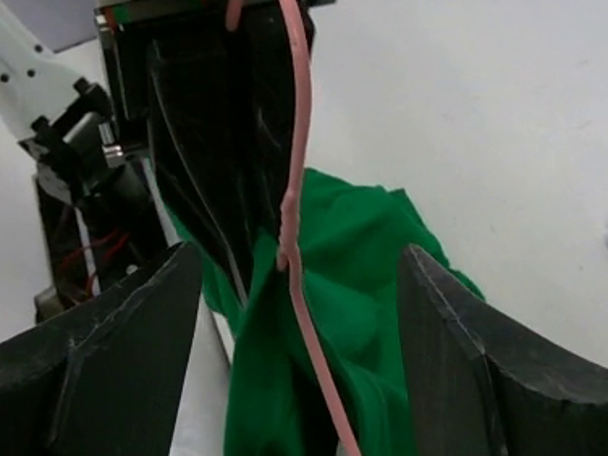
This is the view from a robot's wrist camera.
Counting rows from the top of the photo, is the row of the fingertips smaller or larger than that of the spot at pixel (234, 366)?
The row number is smaller for the fingertips.

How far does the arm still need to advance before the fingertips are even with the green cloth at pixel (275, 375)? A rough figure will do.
Around 0.01 m forward.

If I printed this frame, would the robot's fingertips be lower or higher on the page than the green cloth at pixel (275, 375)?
The robot's fingertips are higher in the frame.

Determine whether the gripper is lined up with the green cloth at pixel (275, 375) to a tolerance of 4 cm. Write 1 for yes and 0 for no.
0

